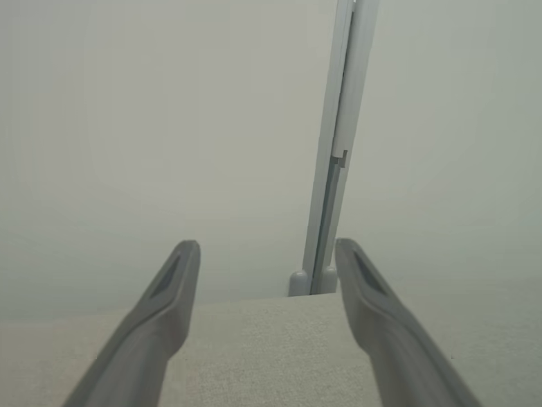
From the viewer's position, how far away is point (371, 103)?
2.143 ft

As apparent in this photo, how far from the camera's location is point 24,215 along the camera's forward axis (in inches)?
21.39

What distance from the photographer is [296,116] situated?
0.62 metres

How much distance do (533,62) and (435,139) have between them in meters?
0.26

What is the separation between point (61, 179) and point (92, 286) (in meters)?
0.20

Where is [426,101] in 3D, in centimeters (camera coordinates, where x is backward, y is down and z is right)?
(-67.7, -20.0, 30.7)

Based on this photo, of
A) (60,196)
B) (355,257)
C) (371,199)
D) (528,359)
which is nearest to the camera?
(355,257)

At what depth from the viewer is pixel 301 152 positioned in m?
0.65

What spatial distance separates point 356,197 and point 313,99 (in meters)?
0.23

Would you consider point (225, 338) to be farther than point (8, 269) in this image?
No

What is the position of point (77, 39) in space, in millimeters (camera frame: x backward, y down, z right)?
(-491, -233, -274)

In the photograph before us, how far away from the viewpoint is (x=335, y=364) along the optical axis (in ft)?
1.01

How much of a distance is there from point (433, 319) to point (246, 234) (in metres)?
0.38

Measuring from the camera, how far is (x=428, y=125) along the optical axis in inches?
27.44

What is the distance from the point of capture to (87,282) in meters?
0.61

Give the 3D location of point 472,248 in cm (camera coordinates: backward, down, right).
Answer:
(-84.6, 11.4, 51.1)

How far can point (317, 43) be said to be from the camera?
586 millimetres

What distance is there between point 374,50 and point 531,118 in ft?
1.41

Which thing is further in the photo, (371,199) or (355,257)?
(371,199)

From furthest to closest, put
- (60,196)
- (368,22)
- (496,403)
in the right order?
(368,22) → (60,196) → (496,403)

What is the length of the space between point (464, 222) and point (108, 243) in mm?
780

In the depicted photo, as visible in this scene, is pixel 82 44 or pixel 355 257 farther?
pixel 82 44

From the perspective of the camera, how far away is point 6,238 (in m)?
0.55
